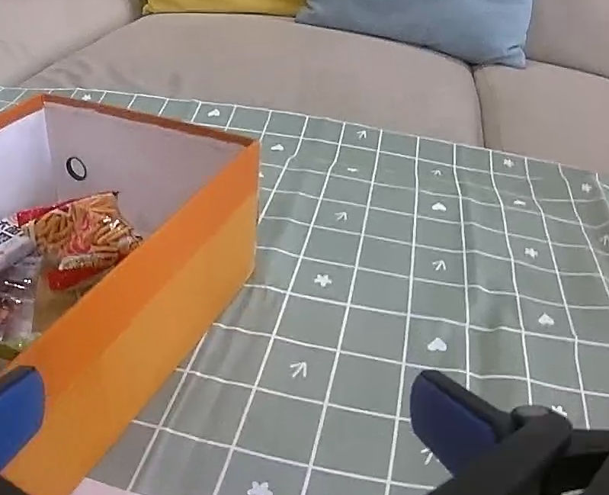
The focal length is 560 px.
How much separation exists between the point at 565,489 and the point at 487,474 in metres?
0.022

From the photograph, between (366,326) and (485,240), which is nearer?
(366,326)

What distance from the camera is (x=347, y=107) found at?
2.453 ft

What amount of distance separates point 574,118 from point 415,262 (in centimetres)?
48.5

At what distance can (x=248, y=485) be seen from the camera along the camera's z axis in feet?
0.995

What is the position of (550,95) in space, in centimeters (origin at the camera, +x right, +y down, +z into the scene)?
(40.7, -24.1, 85.0)

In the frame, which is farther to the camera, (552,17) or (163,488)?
(552,17)

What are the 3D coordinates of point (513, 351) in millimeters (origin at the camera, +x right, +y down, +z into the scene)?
(157, 77, 404)

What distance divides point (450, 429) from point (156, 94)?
2.324ft

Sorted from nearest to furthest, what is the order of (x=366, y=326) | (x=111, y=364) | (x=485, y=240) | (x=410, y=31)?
1. (x=111, y=364)
2. (x=366, y=326)
3. (x=485, y=240)
4. (x=410, y=31)

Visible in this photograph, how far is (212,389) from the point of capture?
14.01 inches

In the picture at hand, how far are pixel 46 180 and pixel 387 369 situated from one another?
339 mm

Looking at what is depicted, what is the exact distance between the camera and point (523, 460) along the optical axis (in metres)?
0.076

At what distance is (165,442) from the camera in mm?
319

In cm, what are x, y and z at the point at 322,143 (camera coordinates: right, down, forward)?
(2.3, -12.2, 66.4)

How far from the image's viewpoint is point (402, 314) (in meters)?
0.431

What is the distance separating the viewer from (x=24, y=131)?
1.431 feet

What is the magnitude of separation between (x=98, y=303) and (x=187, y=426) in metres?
0.114

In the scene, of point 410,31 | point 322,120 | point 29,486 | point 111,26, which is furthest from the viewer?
point 111,26

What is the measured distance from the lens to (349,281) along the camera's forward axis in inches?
18.11

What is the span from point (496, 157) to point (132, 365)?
0.533m

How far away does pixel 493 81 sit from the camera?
88.5cm

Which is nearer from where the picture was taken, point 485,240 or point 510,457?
point 510,457
